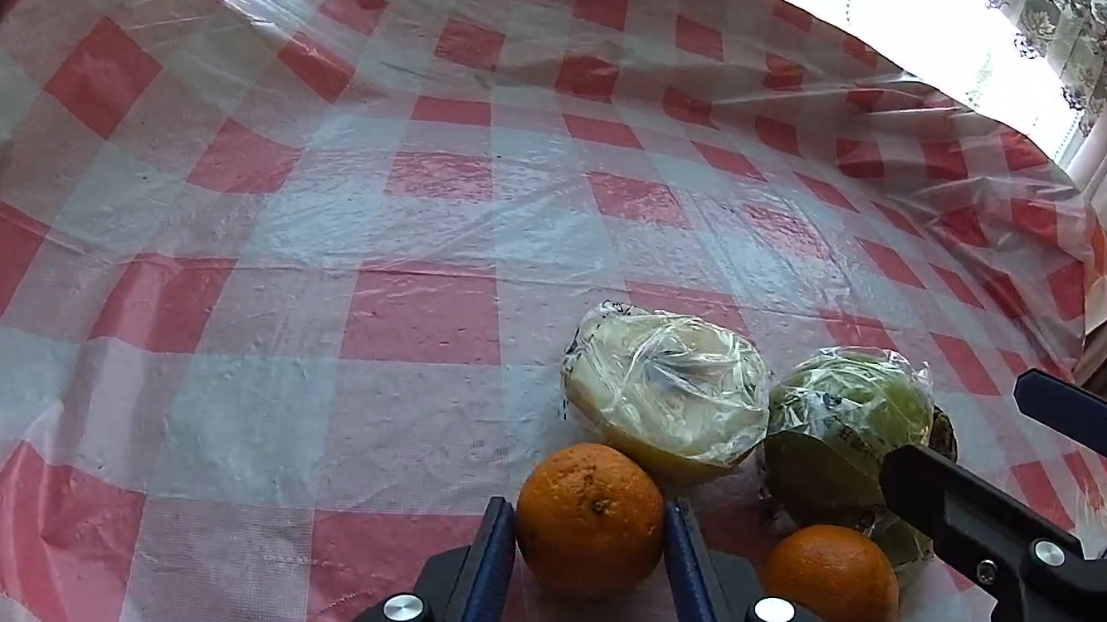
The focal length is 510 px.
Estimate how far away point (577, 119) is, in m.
0.362
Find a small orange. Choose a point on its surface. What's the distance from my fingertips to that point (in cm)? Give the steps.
Where the fingertips would meet: pixel (587, 521), depth: about 13.1 cm
Small orange: pixel (587, 509), depth: about 11.0 cm
Forward = object depth - fingertip depth = 11.0 - 13.1 = -2.1 cm
Right of the fingertips: about 0.0 cm
Down from the fingertips: about -0.8 cm
Total distance = sqrt(forward^2 + right^2 + down^2) = sqrt((-2.1)^2 + 0.0^2 + (-0.8)^2) = 2.2 cm
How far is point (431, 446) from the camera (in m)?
0.147
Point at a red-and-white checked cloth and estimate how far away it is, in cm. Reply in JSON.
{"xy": [284, 206], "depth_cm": 20.4}
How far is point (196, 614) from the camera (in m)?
0.092
